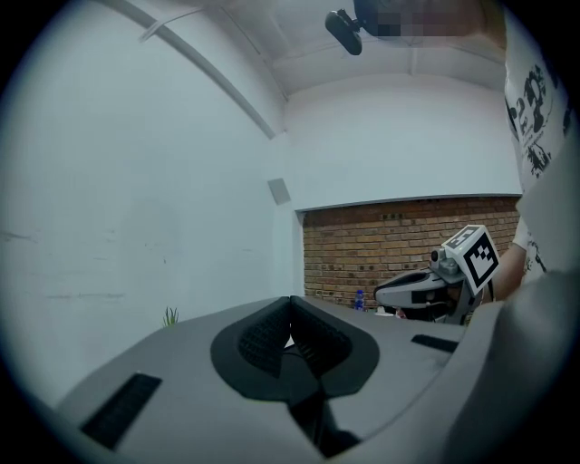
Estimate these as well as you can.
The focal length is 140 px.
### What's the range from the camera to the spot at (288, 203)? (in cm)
130.7cm

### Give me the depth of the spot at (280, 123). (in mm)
1428mm

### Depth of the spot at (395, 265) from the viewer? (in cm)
102.8cm

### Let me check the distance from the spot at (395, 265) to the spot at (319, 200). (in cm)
91.8cm

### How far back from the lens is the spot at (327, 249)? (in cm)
132.5cm

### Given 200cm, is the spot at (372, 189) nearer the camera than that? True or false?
True

